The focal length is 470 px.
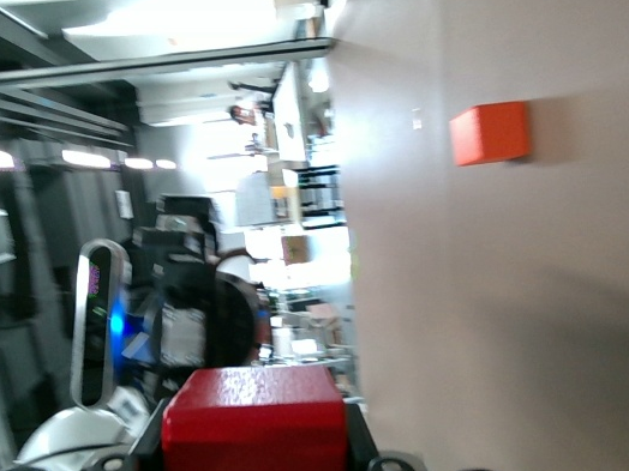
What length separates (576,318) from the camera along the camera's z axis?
0.387 m

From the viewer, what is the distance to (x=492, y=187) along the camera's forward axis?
0.504m

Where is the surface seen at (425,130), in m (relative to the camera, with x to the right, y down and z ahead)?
(0.157, -0.149, 0.673)

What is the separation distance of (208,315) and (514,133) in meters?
0.314

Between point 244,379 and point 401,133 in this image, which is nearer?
point 244,379

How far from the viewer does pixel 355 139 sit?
111.4cm

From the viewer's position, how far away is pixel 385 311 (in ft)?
3.312

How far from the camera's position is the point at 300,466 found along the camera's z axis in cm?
12.1

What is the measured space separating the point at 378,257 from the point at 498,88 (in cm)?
58.0

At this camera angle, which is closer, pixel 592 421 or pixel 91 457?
pixel 91 457

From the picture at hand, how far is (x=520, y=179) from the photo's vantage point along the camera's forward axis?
45.1 cm

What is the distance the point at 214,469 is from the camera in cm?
12.0

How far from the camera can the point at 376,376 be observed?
118.2 centimetres

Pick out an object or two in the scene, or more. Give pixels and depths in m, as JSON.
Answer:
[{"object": "red block", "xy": [253, 454], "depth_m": 0.121}]

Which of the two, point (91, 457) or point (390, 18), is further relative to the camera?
point (390, 18)

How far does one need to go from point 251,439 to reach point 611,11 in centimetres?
36.0

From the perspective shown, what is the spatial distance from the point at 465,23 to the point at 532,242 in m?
0.258

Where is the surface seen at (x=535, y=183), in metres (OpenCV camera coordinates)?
(0.198, -0.046, 0.425)
